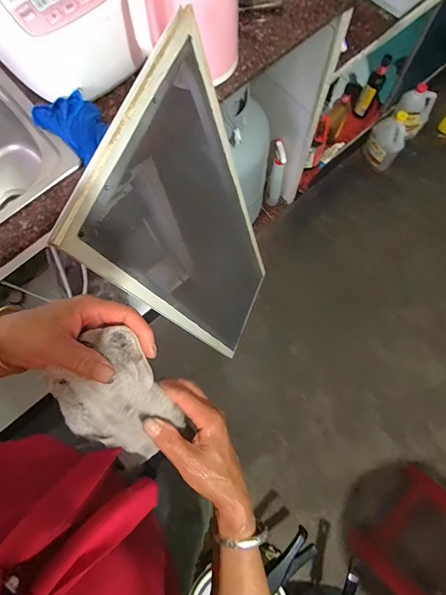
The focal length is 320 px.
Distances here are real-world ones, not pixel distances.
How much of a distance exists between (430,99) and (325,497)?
1558 mm

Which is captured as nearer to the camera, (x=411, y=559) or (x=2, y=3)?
(x=2, y=3)

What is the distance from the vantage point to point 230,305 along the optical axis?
118.7cm

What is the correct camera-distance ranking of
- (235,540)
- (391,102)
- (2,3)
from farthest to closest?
1. (391,102)
2. (2,3)
3. (235,540)

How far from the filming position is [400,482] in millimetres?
1258

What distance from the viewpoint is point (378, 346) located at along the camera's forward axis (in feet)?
4.160

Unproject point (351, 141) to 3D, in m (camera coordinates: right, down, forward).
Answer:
(0.519, -0.629, 1.305)

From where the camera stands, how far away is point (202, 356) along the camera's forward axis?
1.237 m

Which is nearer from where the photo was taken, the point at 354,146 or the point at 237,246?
the point at 237,246

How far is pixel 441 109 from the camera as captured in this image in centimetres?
135.5

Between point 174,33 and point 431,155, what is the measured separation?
1.540m

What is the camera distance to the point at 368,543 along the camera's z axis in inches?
49.87

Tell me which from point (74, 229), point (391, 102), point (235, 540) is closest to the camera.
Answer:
point (235, 540)

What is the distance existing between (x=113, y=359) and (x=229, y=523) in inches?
7.45

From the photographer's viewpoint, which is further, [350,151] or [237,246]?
[350,151]

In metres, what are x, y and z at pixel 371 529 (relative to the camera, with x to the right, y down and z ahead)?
(0.589, 0.920, 1.280)

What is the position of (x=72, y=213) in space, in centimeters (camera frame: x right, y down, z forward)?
(-17.1, -9.5, 36.8)

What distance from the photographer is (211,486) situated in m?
0.300

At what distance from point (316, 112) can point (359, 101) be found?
0.517 m

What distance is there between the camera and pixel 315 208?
4.663ft

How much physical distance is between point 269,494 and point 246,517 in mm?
942

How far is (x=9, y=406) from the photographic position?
42.82 inches

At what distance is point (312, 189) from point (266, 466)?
1136mm
